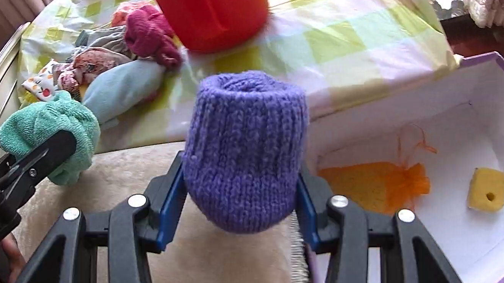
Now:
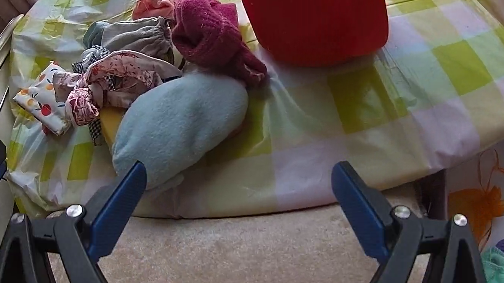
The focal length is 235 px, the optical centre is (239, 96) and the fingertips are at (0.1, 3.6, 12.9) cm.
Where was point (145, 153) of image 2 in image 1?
[96, 102]
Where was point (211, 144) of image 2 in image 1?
[135, 100]
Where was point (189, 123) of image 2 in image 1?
[123, 87]
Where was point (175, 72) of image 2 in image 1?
[126, 61]
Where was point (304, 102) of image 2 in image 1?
[197, 76]
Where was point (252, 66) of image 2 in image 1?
[168, 54]
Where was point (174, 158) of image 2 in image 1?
[112, 106]
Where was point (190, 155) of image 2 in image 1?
[121, 106]
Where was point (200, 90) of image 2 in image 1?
[133, 69]
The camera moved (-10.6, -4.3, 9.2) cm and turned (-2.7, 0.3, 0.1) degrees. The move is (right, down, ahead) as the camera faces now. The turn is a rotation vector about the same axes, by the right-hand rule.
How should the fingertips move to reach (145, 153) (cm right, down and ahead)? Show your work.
Match in image 1: (96, 102)
Lens distortion: large, but it mostly cancels out here
Without the rotation = (96, 102) rotated by (2.7, -0.3, -0.1) degrees = (94, 91)
Parallax in y = 91 - 153 = -62 px
Pixels from centre = 91 - 96 = -5 px
Depth = (focal length * move down - pixels from centre * move ahead) / parallax = (235 * (-4.3) - (-5) * 9.2) / (-62) = (-1010.5 - (-46)) / (-62) = -964.5 / (-62) = 15.6 cm
Right of the camera ≈ -6.7 cm
Down from the camera ≈ 4.0 cm
From the fingertips = (right, down, depth) - fingertips = (-6.7, 4.0, 15.6) - (0.1, 3.6, 12.9) = (-6.8, 0.4, 2.7) cm
Between the fingers? no
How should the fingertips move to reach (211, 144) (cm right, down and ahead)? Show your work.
Match in image 1: (135, 100)
Lens distortion: too large to triangulate
Depth ≈ 16.9 cm
Right of the camera = (x - centre x) * depth / focal length = (211 - 239) * 16.9 / 235 = -2.0 cm
Down from the camera = (y - centre y) * depth / focal length = (144 - 96) * 16.9 / 235 = 3.5 cm
From the fingertips = (right, down, depth) - fingertips = (-2.0, 3.5, 16.9) - (0.1, 3.6, 12.9) = (-2.1, -0.1, 4.0) cm
Between the fingers? no
